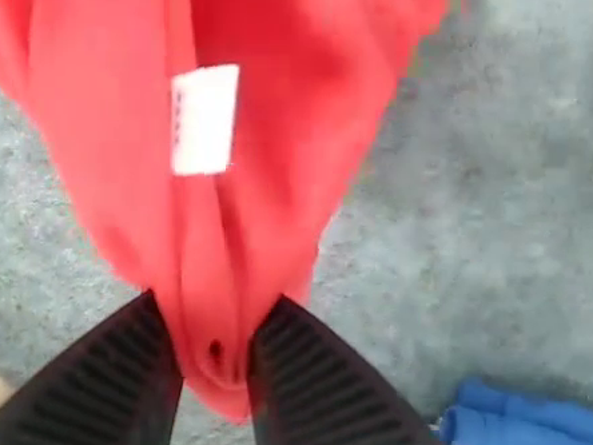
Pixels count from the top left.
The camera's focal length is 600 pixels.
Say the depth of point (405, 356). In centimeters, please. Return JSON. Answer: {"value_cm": 25.2}
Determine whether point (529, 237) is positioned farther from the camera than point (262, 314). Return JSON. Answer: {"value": true}
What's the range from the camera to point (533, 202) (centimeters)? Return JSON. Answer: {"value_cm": 21.9}
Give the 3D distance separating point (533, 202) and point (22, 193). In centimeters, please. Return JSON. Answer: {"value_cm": 18.1}
